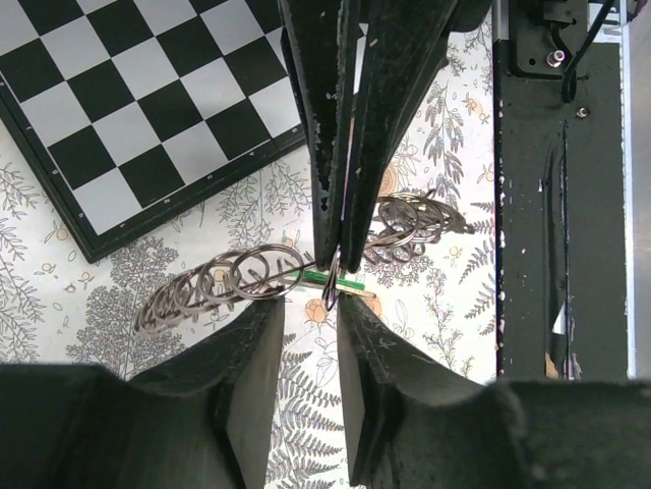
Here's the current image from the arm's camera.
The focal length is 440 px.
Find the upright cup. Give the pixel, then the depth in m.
Not in this picture.
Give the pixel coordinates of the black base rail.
[551, 204]
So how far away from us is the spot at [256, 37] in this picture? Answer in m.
0.332
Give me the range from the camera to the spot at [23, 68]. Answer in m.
0.302
